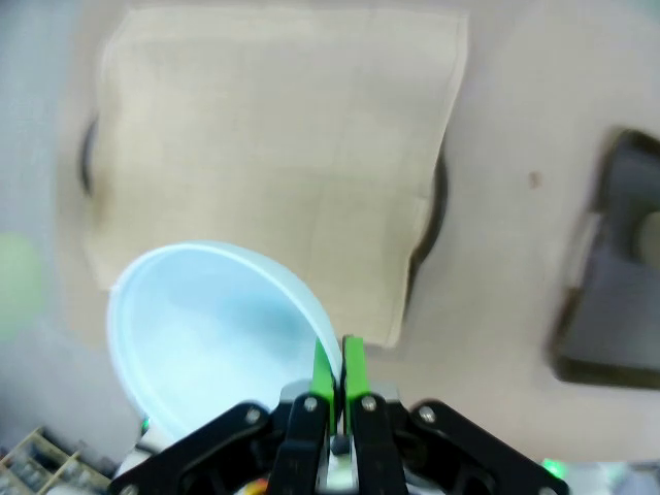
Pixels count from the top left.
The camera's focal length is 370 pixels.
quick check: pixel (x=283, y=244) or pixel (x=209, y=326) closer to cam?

pixel (x=209, y=326)

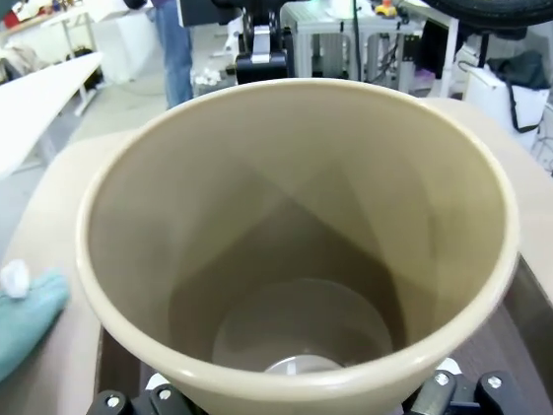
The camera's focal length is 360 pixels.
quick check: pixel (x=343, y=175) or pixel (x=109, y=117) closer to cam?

pixel (x=343, y=175)

